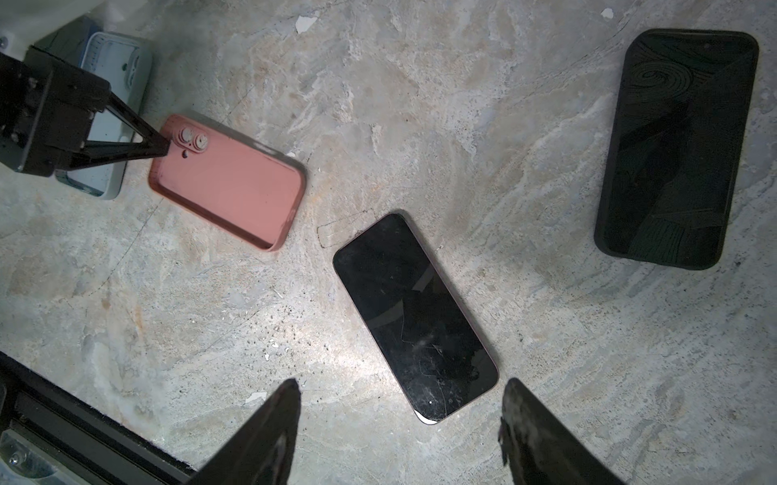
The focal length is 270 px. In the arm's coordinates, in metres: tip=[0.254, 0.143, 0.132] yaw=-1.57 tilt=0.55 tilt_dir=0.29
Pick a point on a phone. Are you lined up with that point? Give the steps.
Phone: at (414, 316)
Where the gripper would land: (423, 316)
Offset right in the picture ~ -0.007 m
Offset up in the picture ~ 0.000 m
Picture right, in the arm's axes = (cos(yaw), sin(yaw)) = (cos(-1.57), sin(-1.57)) = (0.001, -1.000)
Picture up, in the arm's axes = (-sin(yaw), cos(yaw)) = (1.000, 0.001)
Move = offset right * picture right + offset up * picture up = -0.007 * (0.001, -1.000) + 0.000 * (1.000, 0.001) = (0.000, 0.007) m
New position = tip + move = (0.254, 0.143) + (0.000, 0.007) = (0.254, 0.150) m
Distance to move = sqrt(0.000**2 + 0.007**2) = 0.007 m
Lined up (within 0.02 m)? 0.007 < 0.02, so yes
